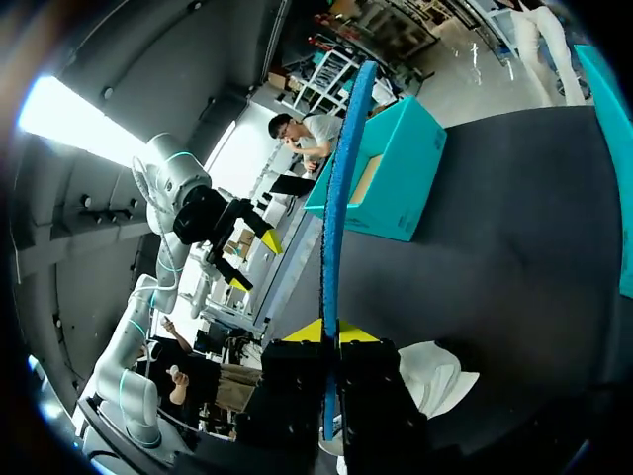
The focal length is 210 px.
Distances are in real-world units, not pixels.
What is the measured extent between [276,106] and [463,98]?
4148 mm

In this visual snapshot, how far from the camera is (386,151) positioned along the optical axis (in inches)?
13.45

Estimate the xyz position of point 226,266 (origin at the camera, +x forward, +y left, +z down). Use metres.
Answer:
(0.323, 0.183, 0.040)

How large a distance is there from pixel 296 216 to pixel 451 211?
118.3 centimetres

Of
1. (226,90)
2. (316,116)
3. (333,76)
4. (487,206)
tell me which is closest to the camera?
(487,206)

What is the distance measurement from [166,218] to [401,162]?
48.0 cm

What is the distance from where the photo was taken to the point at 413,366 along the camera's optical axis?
16.6 centimetres

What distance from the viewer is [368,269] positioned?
480 mm

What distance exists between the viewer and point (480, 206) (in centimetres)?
28.0

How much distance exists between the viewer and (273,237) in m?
0.30

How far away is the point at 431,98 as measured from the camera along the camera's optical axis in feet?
6.46

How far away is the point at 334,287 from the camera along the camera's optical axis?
0.09 m

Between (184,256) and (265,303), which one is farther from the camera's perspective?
(265,303)

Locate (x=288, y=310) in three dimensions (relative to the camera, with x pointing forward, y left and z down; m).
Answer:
(0.799, 0.177, 0.270)

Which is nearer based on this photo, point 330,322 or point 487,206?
point 330,322

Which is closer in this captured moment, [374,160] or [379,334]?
[379,334]

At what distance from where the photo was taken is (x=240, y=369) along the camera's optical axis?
3.931 feet

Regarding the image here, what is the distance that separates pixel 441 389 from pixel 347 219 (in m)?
0.40

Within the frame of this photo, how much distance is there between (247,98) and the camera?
378.4cm

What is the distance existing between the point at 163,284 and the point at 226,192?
1.11 m

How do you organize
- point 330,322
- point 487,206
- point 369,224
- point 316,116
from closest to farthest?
1. point 330,322
2. point 487,206
3. point 369,224
4. point 316,116

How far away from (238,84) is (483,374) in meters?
5.78

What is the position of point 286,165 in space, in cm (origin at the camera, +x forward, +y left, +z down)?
(430.3, 101.3, -172.3)
